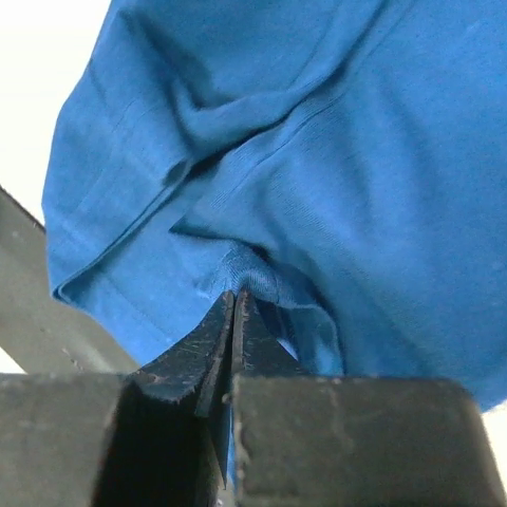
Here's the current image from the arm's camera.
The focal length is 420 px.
Is the fingertip distance to the cloth at pixel (363, 163) shorter than 4.4 in? (Y/N)
Y
